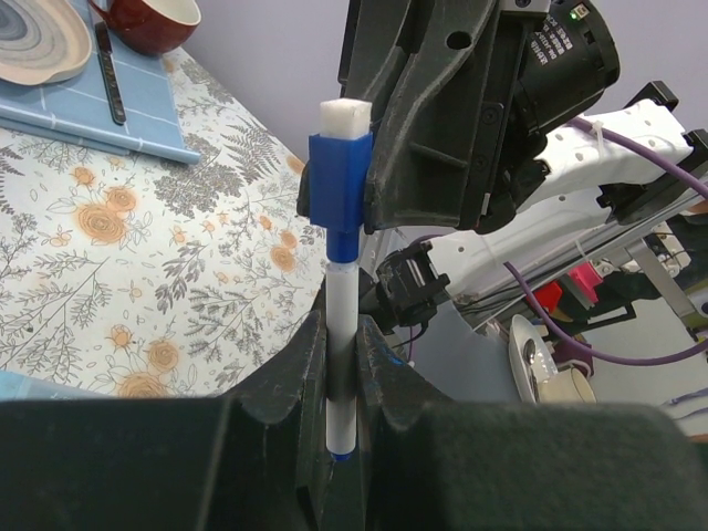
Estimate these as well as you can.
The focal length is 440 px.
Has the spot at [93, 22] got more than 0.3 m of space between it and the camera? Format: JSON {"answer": true}
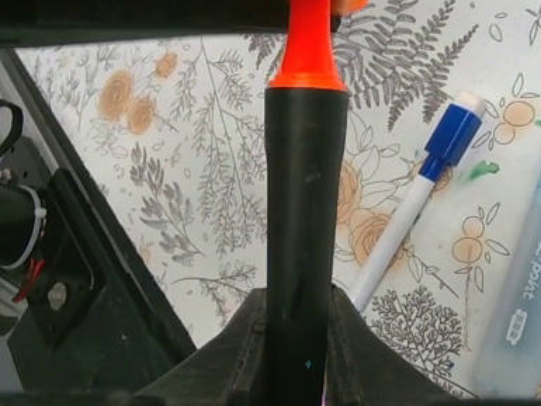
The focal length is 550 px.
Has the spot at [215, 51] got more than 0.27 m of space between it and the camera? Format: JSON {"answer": true}
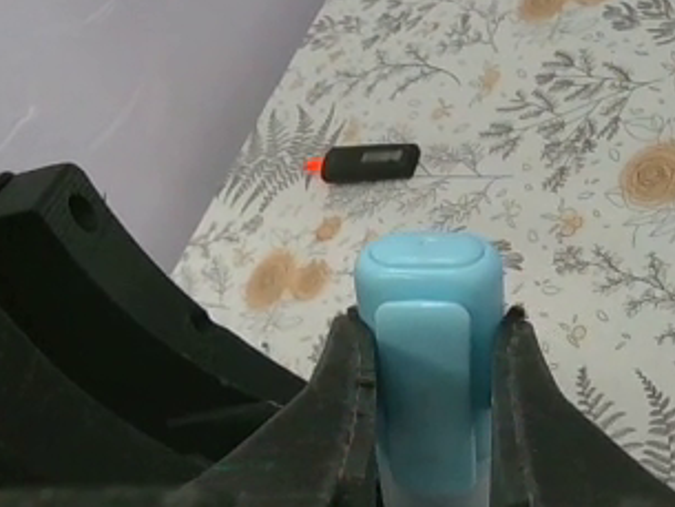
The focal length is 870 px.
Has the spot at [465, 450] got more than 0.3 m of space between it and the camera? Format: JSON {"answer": false}
